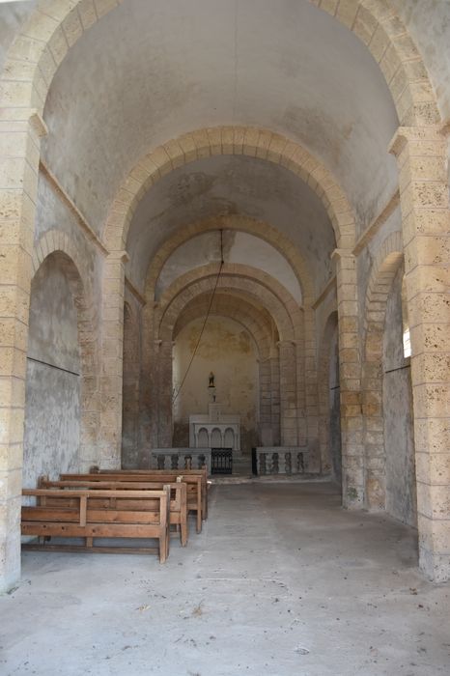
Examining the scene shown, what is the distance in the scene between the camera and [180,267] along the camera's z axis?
634 inches

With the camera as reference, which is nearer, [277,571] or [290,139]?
[277,571]

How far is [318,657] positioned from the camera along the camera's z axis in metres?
3.48

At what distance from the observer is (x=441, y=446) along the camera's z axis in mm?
5320

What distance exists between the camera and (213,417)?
62.0 feet

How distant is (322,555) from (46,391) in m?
4.28

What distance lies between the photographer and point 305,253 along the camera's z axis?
47.0 ft

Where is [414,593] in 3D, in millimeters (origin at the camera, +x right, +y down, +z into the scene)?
(1688, 2272, 4777)

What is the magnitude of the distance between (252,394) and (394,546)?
1683 centimetres

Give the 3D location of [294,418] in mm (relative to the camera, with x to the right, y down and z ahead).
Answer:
(1978, 2310, 15383)

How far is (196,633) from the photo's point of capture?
151 inches

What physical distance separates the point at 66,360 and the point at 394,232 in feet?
17.3

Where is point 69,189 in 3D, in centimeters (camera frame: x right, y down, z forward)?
(-227, -216, 781)

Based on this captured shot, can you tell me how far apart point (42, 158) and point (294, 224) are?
26.7ft

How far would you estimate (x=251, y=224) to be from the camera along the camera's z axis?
15.2 m

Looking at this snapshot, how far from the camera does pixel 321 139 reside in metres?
9.55

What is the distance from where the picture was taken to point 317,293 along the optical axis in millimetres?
14109

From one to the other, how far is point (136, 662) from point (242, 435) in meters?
19.5

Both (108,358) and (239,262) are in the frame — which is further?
(239,262)

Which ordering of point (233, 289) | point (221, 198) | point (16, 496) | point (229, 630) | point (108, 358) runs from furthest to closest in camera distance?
point (233, 289), point (221, 198), point (108, 358), point (16, 496), point (229, 630)

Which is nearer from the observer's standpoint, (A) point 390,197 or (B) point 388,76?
(B) point 388,76

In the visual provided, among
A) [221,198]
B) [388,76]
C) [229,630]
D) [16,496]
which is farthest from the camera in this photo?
[221,198]

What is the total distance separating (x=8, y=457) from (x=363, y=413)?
237 inches
